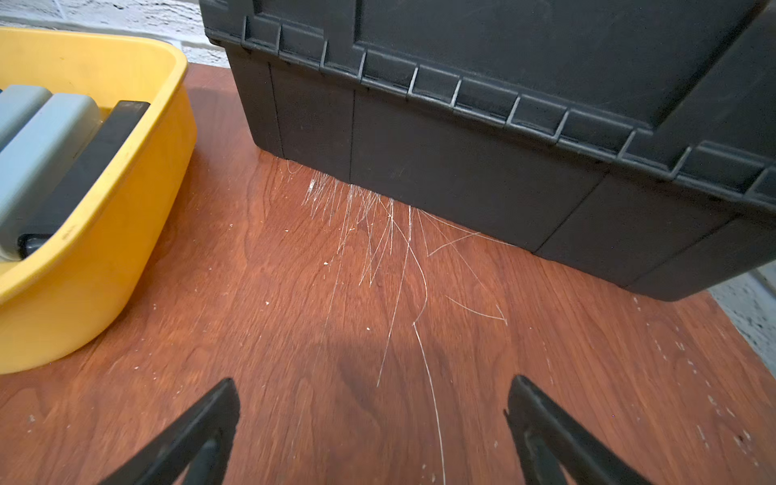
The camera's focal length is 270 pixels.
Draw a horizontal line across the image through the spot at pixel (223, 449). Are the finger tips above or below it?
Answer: above
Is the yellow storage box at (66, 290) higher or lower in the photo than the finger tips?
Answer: higher
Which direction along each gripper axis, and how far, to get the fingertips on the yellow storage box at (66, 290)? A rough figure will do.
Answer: left: 13 cm, then up: 2 cm, then forward: 3 cm
